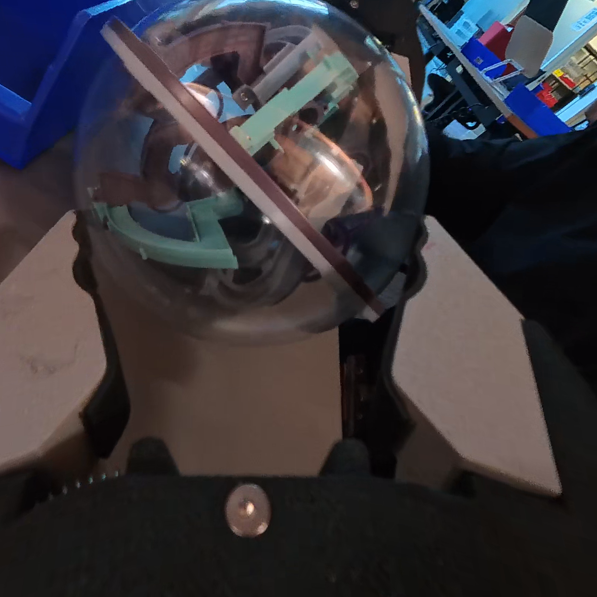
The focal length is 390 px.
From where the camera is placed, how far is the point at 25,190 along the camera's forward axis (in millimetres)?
186

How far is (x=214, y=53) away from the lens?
108mm

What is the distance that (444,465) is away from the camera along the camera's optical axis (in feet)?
0.225

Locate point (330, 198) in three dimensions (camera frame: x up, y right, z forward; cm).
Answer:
(3.0, 0.9, 11.2)

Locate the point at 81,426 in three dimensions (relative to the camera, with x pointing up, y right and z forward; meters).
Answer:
(-0.021, -0.037, 0.064)

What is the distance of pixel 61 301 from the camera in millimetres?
83

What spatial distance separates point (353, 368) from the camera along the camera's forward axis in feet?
1.359

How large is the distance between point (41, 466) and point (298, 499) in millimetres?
39

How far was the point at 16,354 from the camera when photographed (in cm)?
7.1

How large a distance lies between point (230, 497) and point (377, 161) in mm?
99

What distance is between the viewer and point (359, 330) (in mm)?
458

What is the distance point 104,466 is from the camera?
159 mm

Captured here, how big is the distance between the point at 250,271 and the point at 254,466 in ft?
0.407

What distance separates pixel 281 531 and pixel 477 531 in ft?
0.080

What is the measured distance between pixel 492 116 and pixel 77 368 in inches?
96.06

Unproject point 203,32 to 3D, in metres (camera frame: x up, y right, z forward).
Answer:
(0.084, -0.030, 0.108)

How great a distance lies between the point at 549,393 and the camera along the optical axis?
78 millimetres
